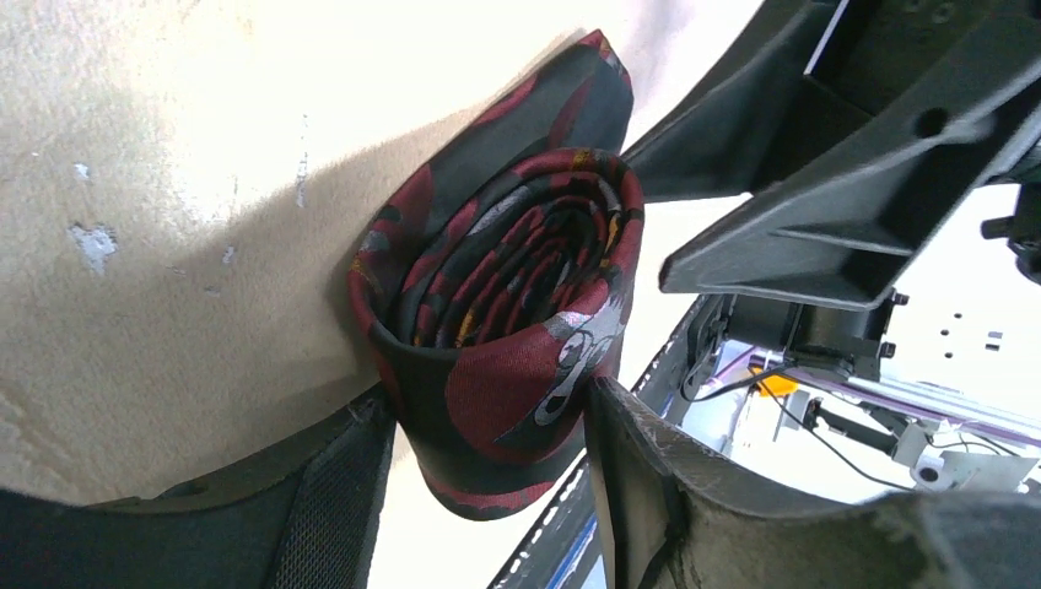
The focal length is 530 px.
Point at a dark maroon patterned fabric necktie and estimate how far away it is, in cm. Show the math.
Position in the image: (492, 270)
Endpoints: (428, 161), (613, 374)
Size in the image = √((613 − 428)² + (374 − 161)²) = 282 px
Actual size ≈ 7.8 cm
Depth = focal length × actual size ÷ size in the image = 530 × 7.8 ÷ 282 = 14.7 cm
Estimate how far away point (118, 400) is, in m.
0.098
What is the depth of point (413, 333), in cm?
14.1
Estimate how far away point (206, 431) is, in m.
0.115
